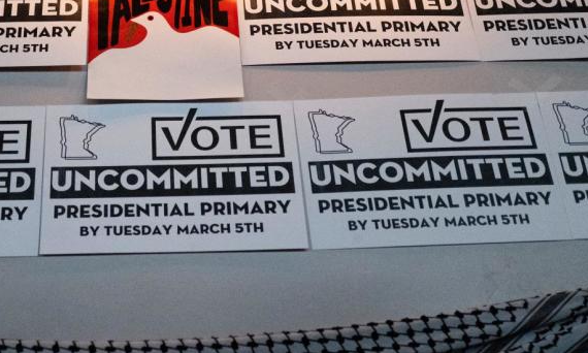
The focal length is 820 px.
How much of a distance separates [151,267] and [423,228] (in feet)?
1.74

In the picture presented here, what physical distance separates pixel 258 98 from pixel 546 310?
0.68 metres

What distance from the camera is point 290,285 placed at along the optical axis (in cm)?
157

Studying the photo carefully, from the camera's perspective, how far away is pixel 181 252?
156 cm

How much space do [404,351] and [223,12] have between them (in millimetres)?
819

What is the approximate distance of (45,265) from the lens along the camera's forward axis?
1.51 meters

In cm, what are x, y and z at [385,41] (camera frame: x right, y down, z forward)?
(19, -30, 185)

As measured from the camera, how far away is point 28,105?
5.43 feet

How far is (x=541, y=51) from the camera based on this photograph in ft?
6.20

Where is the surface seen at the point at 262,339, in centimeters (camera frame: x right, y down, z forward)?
(-6, 28, 143)

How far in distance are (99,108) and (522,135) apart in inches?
34.1

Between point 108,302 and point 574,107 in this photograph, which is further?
point 574,107

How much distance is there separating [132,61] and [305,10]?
410 millimetres

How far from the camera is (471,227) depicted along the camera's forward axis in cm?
166

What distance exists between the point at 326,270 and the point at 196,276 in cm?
25

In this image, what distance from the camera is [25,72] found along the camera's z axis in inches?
66.9

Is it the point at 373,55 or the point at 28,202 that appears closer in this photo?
the point at 28,202

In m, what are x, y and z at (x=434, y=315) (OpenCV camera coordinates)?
(0.24, 0.24, 1.53)

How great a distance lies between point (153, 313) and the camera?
151 cm

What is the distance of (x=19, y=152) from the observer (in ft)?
5.23
